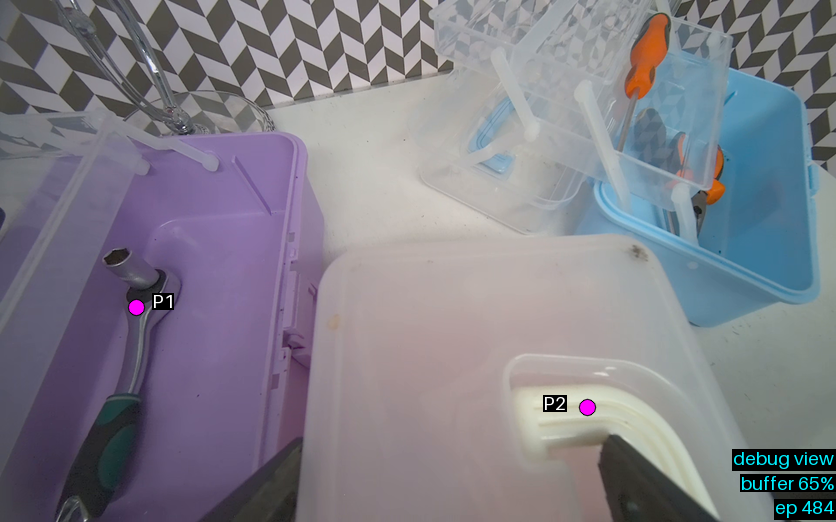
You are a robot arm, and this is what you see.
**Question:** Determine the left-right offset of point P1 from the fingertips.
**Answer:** left: 21.9cm

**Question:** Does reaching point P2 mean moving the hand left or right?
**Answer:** right

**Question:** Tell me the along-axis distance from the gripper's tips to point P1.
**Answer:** about 11.9cm

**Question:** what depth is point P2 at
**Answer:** about 9.4cm

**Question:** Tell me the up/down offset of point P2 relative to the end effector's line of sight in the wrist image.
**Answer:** up: 1.0cm

